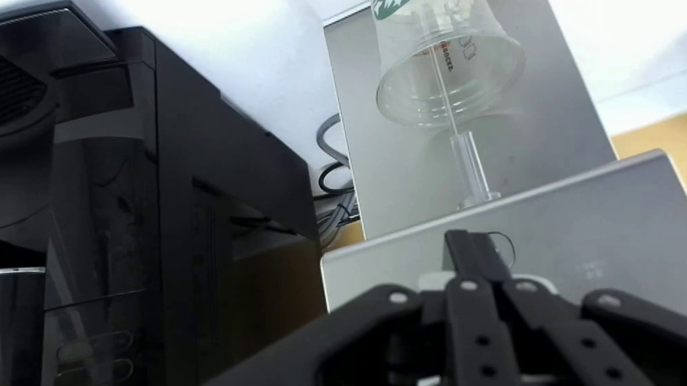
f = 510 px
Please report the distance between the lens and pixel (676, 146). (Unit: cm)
about 63.8 centimetres
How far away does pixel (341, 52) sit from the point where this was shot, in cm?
about 44.0 centimetres
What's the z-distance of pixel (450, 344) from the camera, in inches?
about 3.8 inches
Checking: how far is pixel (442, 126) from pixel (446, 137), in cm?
about 1.4 centimetres
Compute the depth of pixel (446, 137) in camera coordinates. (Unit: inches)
about 14.7 inches
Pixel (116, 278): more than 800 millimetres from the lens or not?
no
